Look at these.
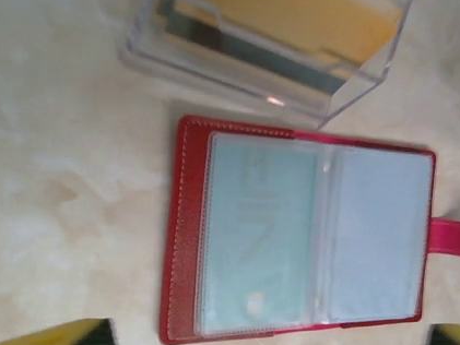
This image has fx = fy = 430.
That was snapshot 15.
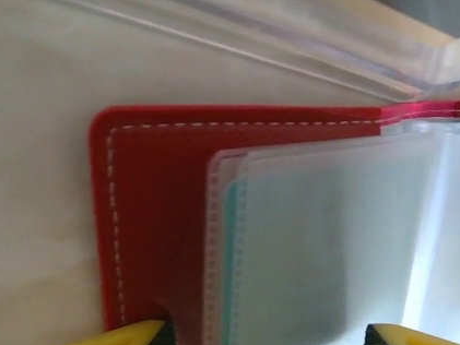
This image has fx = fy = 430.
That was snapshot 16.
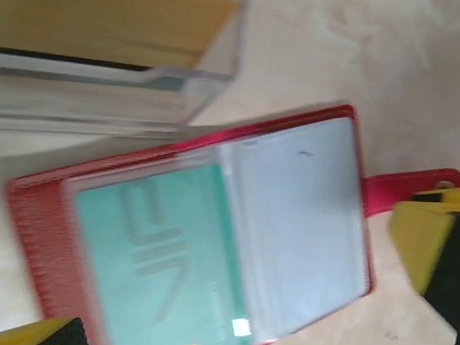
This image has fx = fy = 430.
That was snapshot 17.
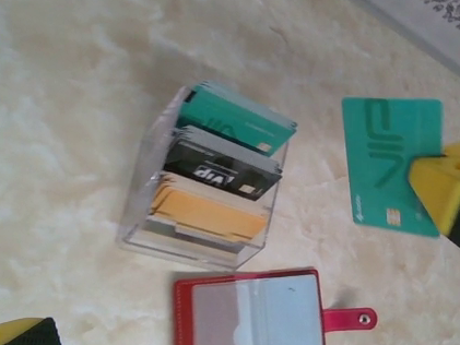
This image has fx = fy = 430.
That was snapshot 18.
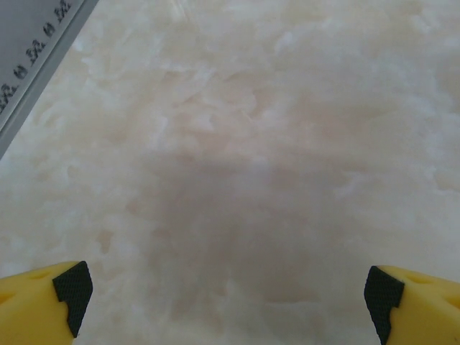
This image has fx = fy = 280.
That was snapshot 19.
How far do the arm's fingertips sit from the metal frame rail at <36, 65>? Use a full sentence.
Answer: The distance separating the metal frame rail at <36, 65> from the fingertips is 30.1 centimeters.
